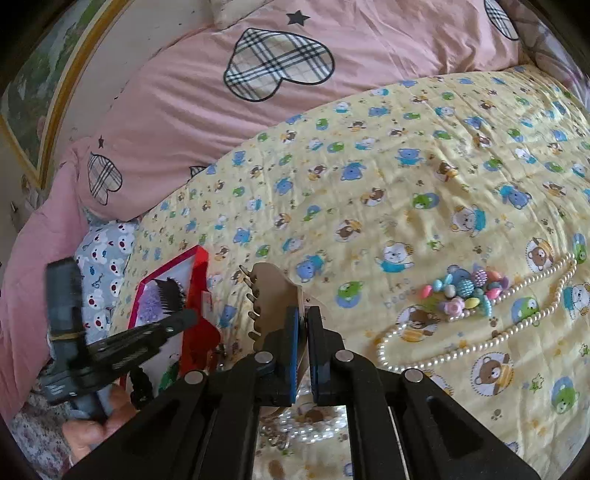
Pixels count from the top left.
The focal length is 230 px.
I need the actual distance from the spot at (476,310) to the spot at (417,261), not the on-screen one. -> I'd say 66 millimetres.
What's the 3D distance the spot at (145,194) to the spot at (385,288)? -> Close to 645 millimetres.
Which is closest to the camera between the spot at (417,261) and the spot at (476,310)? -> the spot at (476,310)
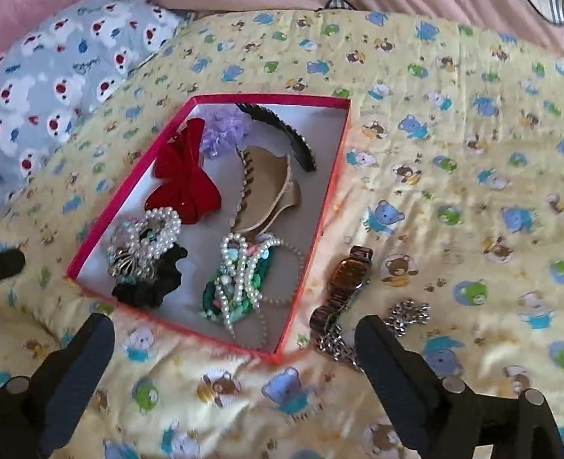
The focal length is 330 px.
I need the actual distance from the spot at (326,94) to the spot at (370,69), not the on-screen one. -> I'd say 73 millimetres.
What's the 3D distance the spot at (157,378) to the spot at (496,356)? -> Close to 239 millimetres.
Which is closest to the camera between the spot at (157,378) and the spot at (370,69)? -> the spot at (157,378)
